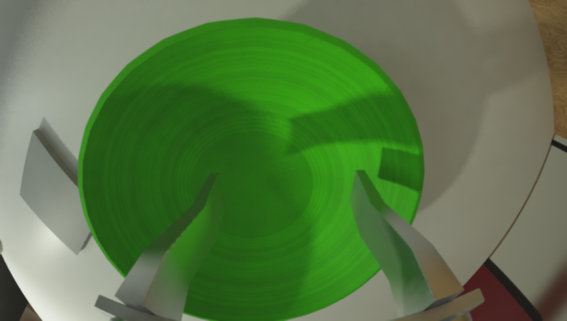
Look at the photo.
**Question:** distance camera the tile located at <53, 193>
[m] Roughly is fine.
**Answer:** About 0.10 m from the camera.

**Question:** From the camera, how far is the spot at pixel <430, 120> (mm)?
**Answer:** Estimated at 141 mm.

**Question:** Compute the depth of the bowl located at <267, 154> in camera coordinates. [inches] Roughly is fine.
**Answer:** Roughly 5 in.

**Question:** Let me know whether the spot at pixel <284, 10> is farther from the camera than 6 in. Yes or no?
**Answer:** No

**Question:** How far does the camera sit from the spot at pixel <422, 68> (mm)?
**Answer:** 123 mm or so.

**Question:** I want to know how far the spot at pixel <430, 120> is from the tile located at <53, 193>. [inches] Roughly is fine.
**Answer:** Roughly 12 in.

